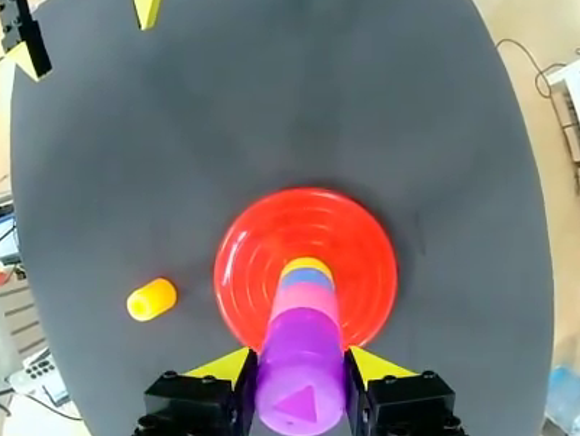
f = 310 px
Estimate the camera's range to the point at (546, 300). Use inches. 10.6 in
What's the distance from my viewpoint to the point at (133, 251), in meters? 0.294 m
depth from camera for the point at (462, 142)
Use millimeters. 277 mm
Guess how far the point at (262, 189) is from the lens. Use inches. 11.3 in
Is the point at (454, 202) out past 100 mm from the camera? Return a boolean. true
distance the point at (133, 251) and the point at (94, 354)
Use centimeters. 15.3 cm
